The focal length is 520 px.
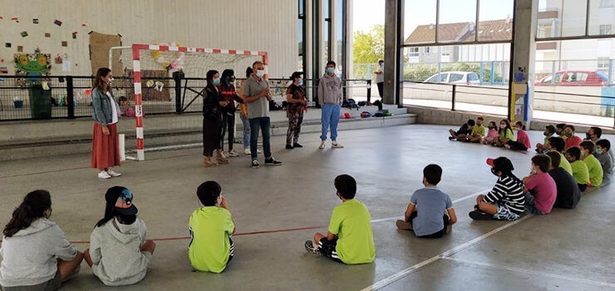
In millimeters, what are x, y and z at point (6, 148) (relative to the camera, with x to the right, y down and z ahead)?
(-5483, 53, 9531)

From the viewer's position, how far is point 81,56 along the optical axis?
45.0 ft

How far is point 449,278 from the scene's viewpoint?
4008 millimetres

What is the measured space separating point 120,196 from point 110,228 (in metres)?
0.26

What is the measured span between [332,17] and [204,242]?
1698 centimetres

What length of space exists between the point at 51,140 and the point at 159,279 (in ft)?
24.8

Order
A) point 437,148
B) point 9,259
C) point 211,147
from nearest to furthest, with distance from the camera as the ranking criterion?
1. point 9,259
2. point 211,147
3. point 437,148

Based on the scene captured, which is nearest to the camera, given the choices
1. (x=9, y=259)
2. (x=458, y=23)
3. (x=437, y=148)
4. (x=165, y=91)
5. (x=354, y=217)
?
(x=9, y=259)

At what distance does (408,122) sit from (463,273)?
563 inches

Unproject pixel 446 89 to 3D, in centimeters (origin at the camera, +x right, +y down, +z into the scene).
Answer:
(706, -284, 2655)

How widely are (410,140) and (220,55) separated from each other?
613cm

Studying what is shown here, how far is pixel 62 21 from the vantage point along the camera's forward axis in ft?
43.7

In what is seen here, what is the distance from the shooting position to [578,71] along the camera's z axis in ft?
74.2

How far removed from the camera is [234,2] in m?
16.9

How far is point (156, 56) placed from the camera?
14.6 metres

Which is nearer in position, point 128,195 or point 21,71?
point 128,195

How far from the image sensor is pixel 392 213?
236 inches

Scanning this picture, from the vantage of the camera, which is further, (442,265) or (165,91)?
(165,91)

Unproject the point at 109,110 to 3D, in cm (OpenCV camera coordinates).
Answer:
(-289, -50, 762)

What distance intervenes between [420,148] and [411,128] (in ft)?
15.8

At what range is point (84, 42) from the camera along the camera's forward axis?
13.7 metres

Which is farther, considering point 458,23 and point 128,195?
point 458,23

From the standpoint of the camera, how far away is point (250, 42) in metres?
17.5
